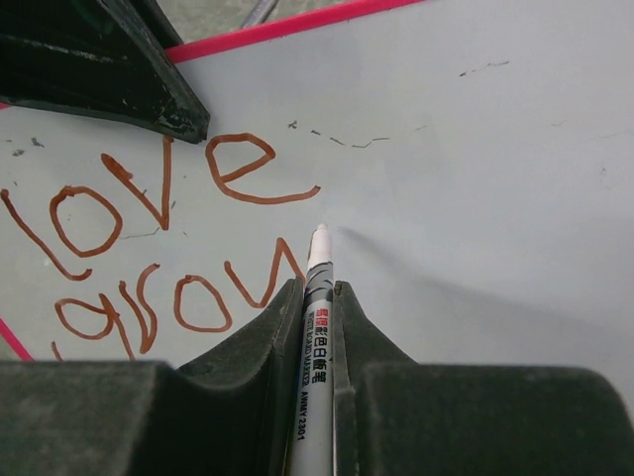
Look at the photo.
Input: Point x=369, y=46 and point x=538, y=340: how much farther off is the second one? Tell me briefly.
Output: 8.0 cm more distance.
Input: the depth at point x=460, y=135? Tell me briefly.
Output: Close to 17.8 cm.
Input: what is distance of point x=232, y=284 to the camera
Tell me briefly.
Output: Close to 22.0 cm.
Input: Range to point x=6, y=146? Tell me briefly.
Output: Close to 18.4 cm.
